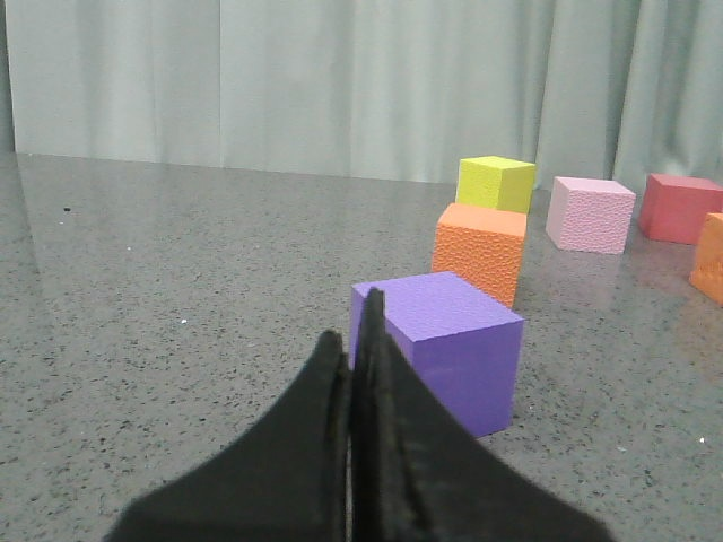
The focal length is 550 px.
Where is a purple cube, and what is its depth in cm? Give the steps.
Position in the image: (458, 335)
Edge pixels: (353, 287), (513, 384)
Size in pixels = sqrt((513 - 353)**2 + (384 - 287)**2) = 187 px
True size ~ 8.8 cm
Depth = focal length * true size / size in pixels = 550 * 8.8 / 187 = 25.9 cm
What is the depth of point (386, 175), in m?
0.78
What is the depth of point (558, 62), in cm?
71.4
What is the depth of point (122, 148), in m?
0.78
